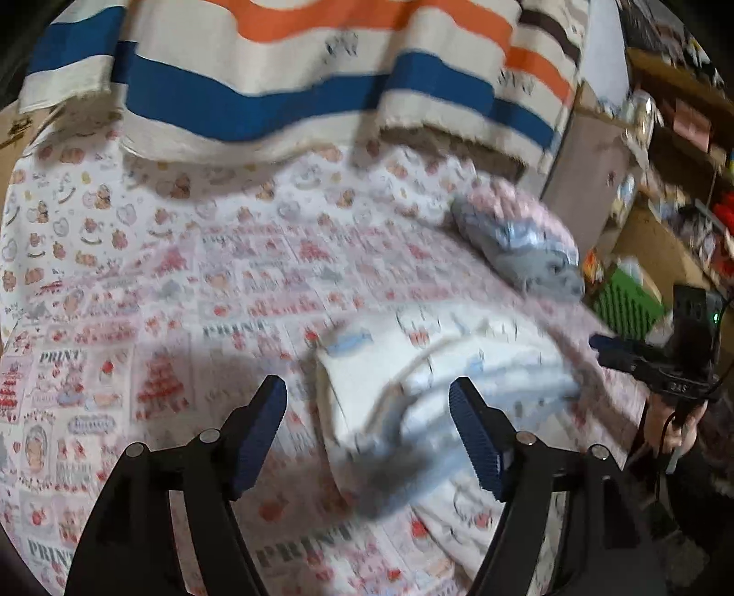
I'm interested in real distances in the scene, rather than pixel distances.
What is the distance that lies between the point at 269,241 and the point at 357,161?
0.184 m

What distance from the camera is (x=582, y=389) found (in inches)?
10.16

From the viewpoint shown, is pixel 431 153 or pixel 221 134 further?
pixel 431 153

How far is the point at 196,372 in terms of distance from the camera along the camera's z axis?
0.534 feet

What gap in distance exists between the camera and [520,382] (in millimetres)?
198

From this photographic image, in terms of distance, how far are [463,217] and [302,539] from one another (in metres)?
0.549

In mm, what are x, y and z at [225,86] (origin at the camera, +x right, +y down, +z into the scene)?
(-141, -220, 192)

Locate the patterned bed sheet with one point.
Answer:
(161, 285)

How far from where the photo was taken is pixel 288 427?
0.505 feet

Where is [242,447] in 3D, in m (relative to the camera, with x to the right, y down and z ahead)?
(-0.035, 0.040, 0.067)

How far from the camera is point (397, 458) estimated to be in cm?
13.7

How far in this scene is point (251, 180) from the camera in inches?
13.59

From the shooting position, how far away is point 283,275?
0.281 meters

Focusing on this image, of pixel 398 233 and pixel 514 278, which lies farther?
pixel 398 233

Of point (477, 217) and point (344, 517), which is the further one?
point (477, 217)

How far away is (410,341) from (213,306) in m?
0.165

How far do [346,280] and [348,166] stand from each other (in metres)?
0.201

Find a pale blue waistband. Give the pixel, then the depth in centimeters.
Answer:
[504,382], 19.5 centimeters

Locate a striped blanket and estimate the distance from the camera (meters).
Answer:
[298, 82], 0.223 meters

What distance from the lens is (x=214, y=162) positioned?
25.0cm
